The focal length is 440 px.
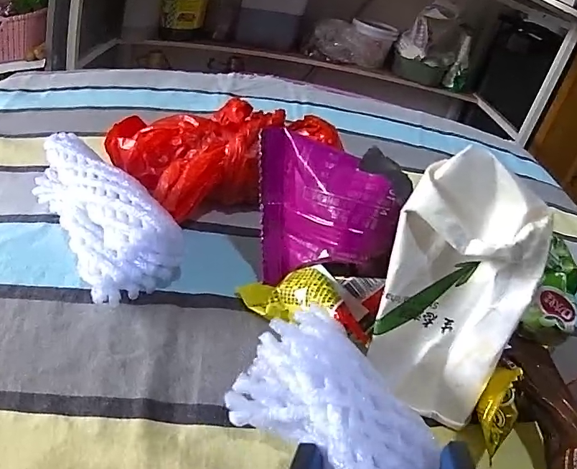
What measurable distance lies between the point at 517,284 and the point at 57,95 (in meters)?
0.383

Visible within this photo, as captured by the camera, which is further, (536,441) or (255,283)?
(255,283)

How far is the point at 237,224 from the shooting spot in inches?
8.72

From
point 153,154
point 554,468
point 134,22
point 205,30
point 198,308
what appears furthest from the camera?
point 205,30

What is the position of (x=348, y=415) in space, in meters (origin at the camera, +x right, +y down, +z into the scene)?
(0.015, 0.047, 0.108)

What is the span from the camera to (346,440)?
4.08 inches

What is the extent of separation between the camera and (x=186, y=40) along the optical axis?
1.032 meters

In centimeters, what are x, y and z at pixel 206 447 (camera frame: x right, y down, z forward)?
(-2.8, 6.3, 12.3)

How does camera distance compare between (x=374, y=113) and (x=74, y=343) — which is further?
(x=374, y=113)

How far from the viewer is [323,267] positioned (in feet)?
0.530

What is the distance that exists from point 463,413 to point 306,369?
0.059 metres

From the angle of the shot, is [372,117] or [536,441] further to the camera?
[372,117]

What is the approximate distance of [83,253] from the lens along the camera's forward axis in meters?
0.165

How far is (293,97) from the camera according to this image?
15.62 inches

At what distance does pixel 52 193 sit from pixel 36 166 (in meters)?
0.067

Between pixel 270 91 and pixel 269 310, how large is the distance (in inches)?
11.14

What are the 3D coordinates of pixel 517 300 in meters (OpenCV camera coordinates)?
(0.069, 0.018, 0.119)

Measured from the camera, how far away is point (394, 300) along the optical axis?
133 mm

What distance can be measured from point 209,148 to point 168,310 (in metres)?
0.081

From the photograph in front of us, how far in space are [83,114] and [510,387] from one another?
336 millimetres

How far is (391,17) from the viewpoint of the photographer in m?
1.145

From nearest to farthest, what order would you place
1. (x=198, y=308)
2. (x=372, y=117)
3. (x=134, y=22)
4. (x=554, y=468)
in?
(x=554, y=468)
(x=198, y=308)
(x=372, y=117)
(x=134, y=22)

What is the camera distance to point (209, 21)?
104.4 cm
